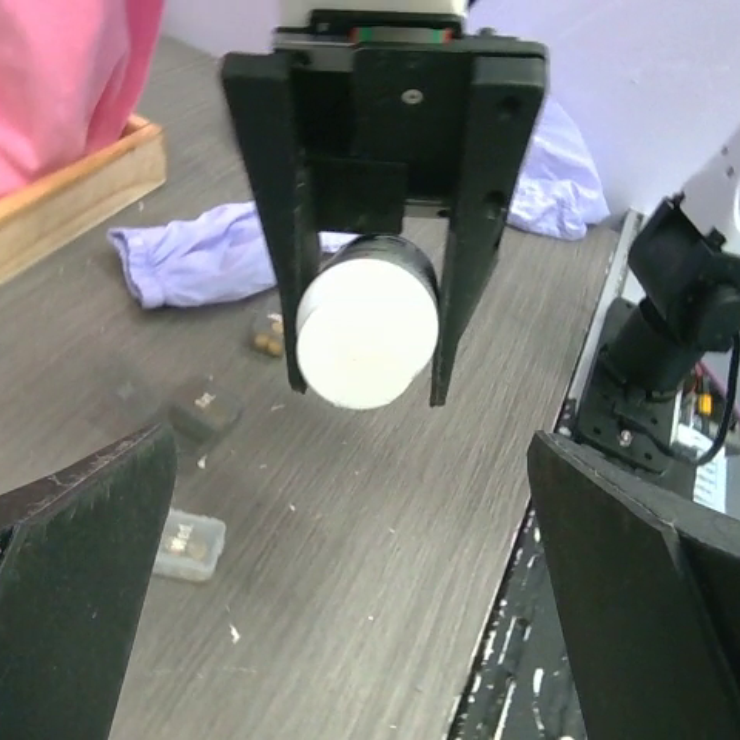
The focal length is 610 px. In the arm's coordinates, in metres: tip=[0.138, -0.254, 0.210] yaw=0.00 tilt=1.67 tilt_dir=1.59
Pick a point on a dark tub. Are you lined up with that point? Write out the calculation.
Dark tub: pixel (205, 413)
Going straight down, the gripper lands at: (271, 697)
Offset right in the image ≈ -0.057 m
Offset up in the image ≈ 0.146 m
Image right, in the arm's axes = (cos(yaw), sin(yaw)) = (cos(0.00), sin(0.00)) = (1.000, 0.000)
Image up, in the arm's axes = (-sin(yaw), cos(yaw)) = (0.000, 1.000)
Move = offset right × image right + offset up × image up = -0.057 × (1.000, 0.000) + 0.146 × (0.000, 1.000) = (-0.057, 0.146) m
Target = tip + move = (0.138, -0.254) + (-0.057, 0.146) = (0.081, -0.108) m
Length of the move = √((-0.057)² + 0.146²) = 0.157 m
Lined up (within 0.02 m)? 0.157 ≥ 0.02, so no
